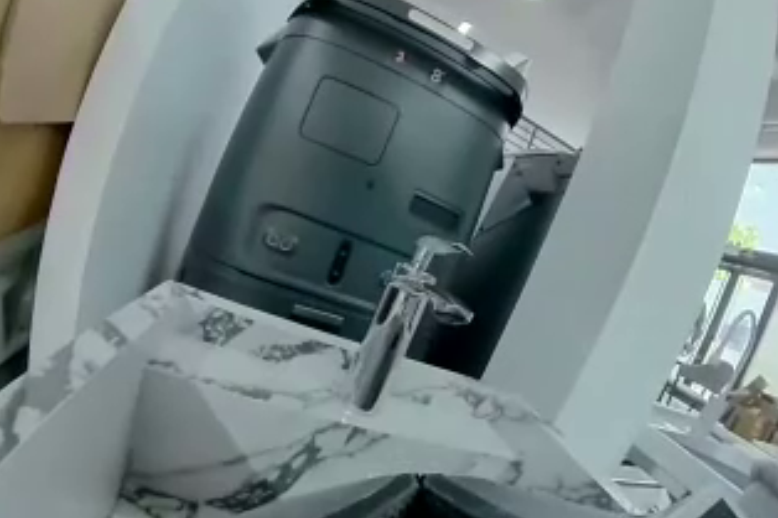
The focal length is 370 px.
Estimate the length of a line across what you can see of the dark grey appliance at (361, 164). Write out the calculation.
True size ≈ 54.6 cm
Endpoints: (238, 119), (484, 210)
Size in pixels = √((484 - 238)² + (210 - 119)²) = 262 px
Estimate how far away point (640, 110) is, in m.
0.59
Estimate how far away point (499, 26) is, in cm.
384.1
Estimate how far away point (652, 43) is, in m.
0.60
